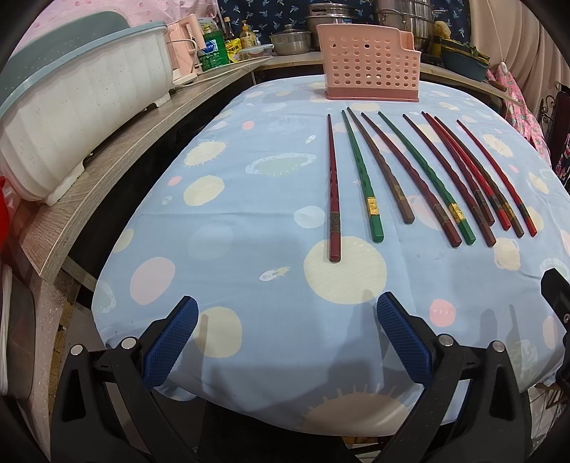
What's the z-distance of the surface at column 216, row 294 from the camera?
0.139 metres

What distance is the surface at column 124, row 326 from the camera at?
0.127 metres

Give me the direct distance from the surface at column 135, row 131 to the surface at column 216, row 294.
0.285 metres

Is it the case that the surface at column 253, row 248 lies farther from the camera than the surface at column 135, row 131? (yes/no)
no

